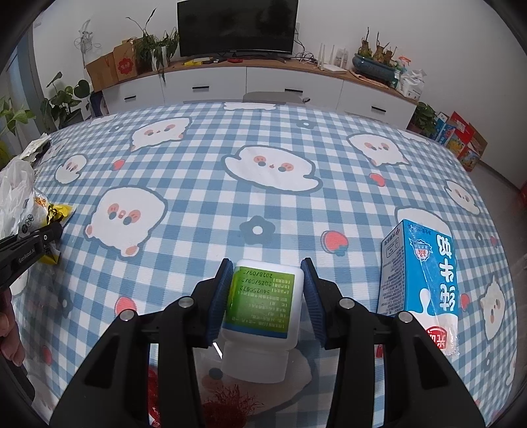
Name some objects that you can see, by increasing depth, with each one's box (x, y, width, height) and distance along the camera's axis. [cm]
- blue milk carton: [377, 219, 81, 136], 11.2 cm
- white plastic bag: [397, 70, 30, 31], 86.2 cm
- blue plant pot: [352, 54, 43, 28], 90.9 cm
- white cabinet: [103, 75, 61, 39], 101.3 cm
- white cabinet: [162, 67, 84, 38], 102.6 cm
- white cabinet: [247, 67, 96, 43], 103.9 cm
- white cabinet: [337, 81, 79, 48], 104.5 cm
- green potted plant: [407, 102, 29, 35], 107.5 cm

